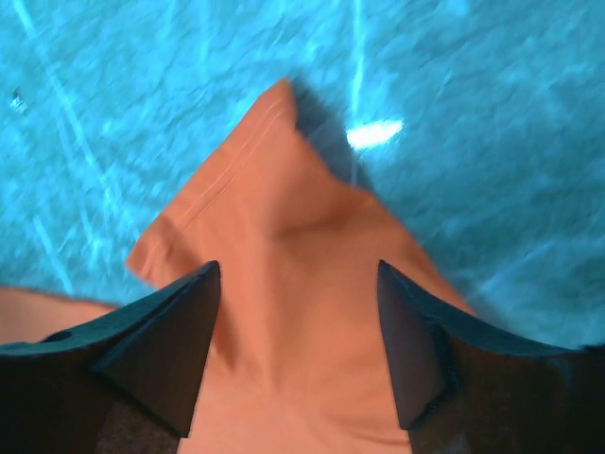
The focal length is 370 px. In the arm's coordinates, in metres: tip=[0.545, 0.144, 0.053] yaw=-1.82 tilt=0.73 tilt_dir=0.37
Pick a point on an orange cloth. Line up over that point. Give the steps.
Orange cloth: at (297, 383)
Spot straight below the gripper: (326, 249)
Offset right in the image ≈ -0.020 m
Offset up in the image ≈ -0.088 m
Image right, in the arm's axes = (cos(yaw), sin(yaw)) = (cos(-1.82), sin(-1.82)) = (-0.247, -0.969)
Image up, in the arm's axes = (-sin(yaw), cos(yaw)) = (0.969, -0.247)
Move = offset right × image right + offset up × image up = -0.020 × (-0.247, -0.969) + (-0.088) × (0.969, -0.247) = (-0.080, 0.041) m
Goal = tip + move = (0.545, 0.144) + (-0.080, 0.041) = (0.465, 0.185) m
Distance to move = √((-0.080)² + 0.041²) = 0.090 m
Lined up already (within 0.02 m)? 0.090 ≥ 0.02, so no
